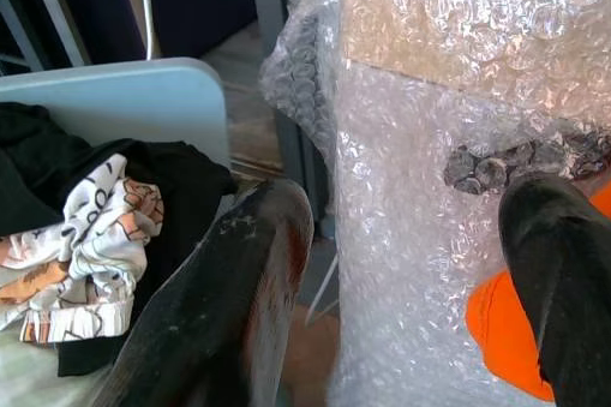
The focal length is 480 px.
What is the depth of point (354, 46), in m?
0.18
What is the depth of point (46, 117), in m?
0.39
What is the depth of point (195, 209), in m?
0.34
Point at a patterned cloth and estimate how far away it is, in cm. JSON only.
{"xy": [66, 277], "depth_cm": 30.0}
